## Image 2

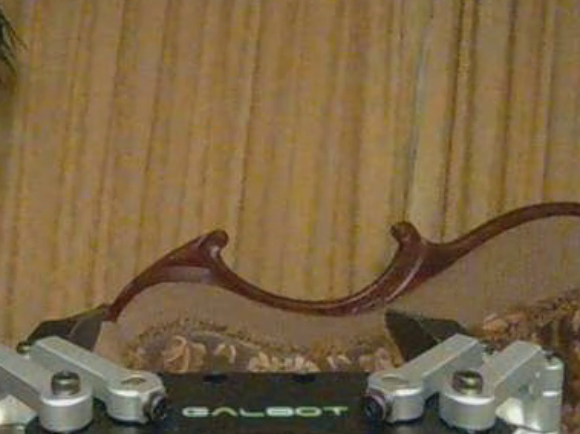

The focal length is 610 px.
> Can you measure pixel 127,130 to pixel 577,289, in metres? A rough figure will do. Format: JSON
{"result_m": 1.6}
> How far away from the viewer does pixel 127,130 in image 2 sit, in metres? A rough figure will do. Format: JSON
{"result_m": 2.3}
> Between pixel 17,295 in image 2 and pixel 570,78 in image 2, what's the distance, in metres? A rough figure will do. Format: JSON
{"result_m": 2.3}
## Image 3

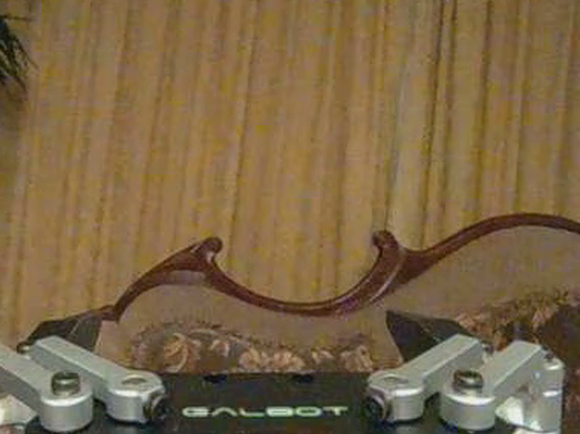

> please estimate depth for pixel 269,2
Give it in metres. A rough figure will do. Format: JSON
{"result_m": 2.5}
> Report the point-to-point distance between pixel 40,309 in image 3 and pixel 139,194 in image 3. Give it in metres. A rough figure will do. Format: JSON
{"result_m": 0.6}
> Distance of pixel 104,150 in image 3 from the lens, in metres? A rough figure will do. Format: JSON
{"result_m": 2.4}
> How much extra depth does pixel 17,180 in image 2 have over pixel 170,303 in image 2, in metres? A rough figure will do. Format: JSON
{"result_m": 0.5}
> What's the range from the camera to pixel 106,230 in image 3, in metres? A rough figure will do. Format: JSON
{"result_m": 2.4}
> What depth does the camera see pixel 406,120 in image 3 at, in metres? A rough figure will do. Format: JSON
{"result_m": 2.5}
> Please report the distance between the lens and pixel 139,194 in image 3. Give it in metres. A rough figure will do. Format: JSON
{"result_m": 2.4}
